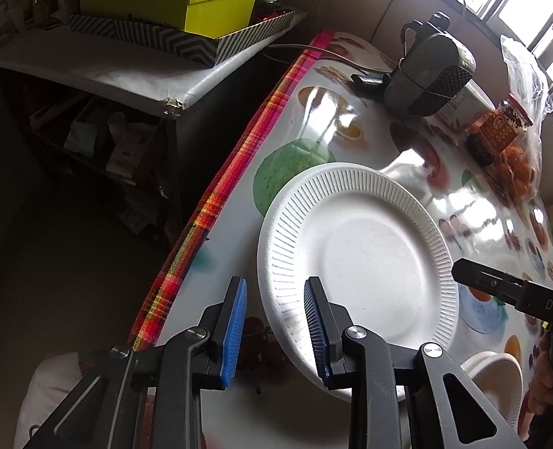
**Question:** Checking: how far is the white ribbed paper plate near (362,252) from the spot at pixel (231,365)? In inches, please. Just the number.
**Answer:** 4.9

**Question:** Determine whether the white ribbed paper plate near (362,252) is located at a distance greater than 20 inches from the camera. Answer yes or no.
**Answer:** No.

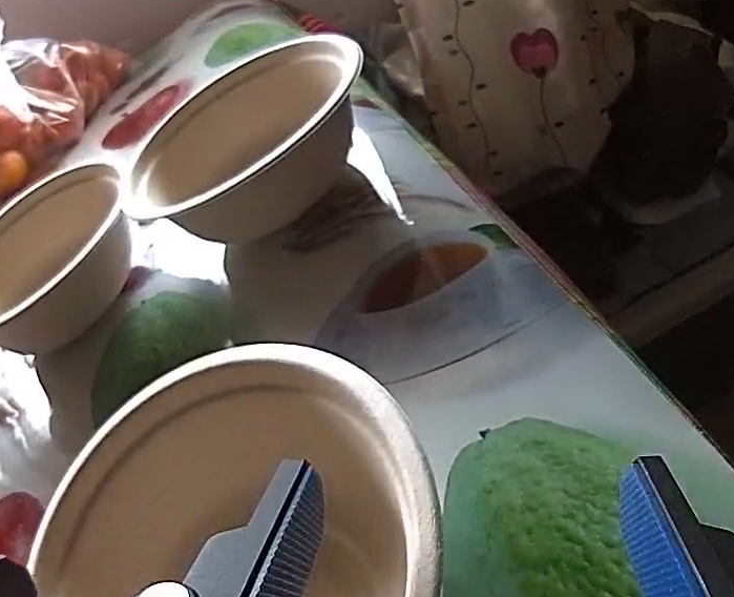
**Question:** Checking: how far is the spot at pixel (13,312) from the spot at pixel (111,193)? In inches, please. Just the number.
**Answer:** 3.9

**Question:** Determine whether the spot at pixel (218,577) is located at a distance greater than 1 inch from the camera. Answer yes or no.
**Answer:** Yes.

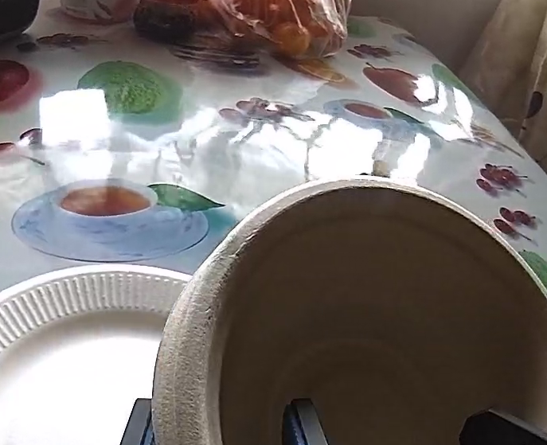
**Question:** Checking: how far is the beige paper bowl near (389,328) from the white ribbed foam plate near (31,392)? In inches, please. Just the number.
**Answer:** 5.6

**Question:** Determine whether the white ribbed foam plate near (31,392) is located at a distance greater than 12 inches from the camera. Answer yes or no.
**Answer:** No.

